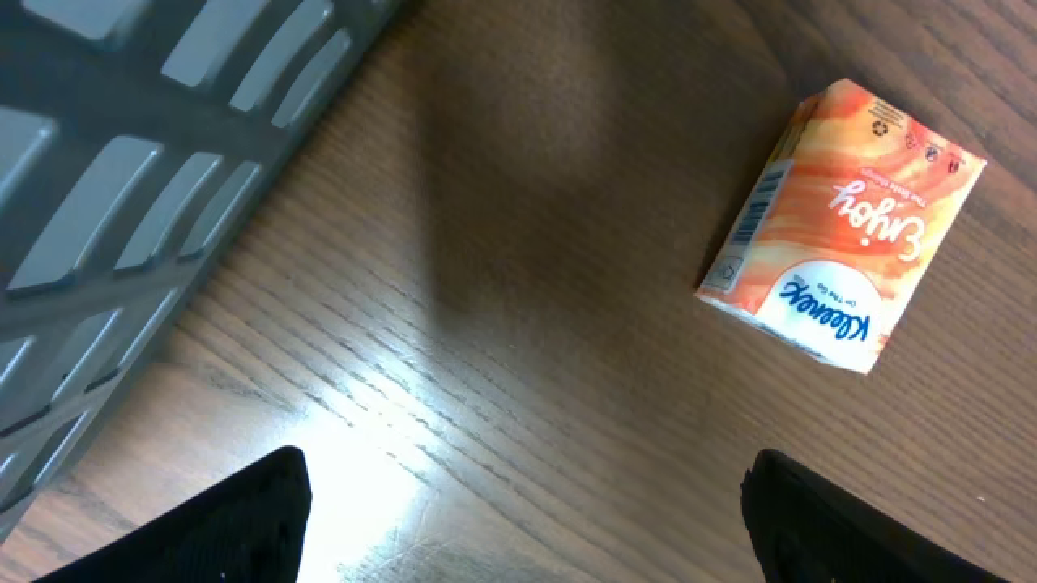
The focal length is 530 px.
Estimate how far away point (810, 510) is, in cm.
7.3
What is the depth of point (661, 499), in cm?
18.8
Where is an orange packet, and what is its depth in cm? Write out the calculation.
Pixel: (866, 180)
Edge pixels: (780, 335), (904, 113)
Apparent size = √((904 − 780)² + (335 − 113)²) = 254 px
Physical size ≈ 7.5 cm
Distance = focal length × physical size ÷ apparent size = 530 × 7.5 ÷ 254 = 15.6 cm
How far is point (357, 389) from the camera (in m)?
0.18
